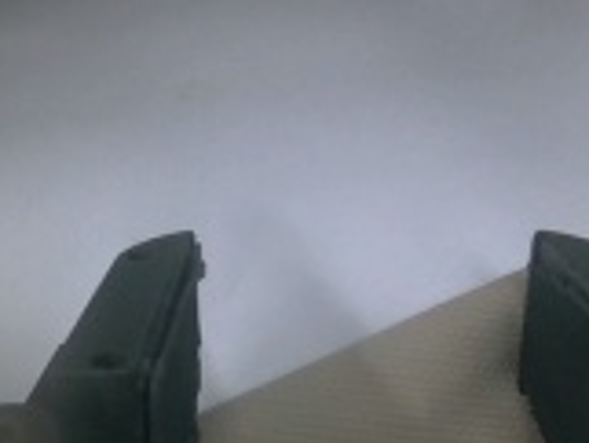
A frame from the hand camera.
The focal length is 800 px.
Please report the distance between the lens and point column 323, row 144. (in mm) 133
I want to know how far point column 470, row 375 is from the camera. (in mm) 108
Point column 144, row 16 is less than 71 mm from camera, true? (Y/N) N
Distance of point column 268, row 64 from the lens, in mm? 144
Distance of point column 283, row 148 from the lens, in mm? 134
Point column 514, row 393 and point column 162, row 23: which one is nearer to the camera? point column 514, row 393
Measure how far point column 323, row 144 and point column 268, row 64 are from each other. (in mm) 21
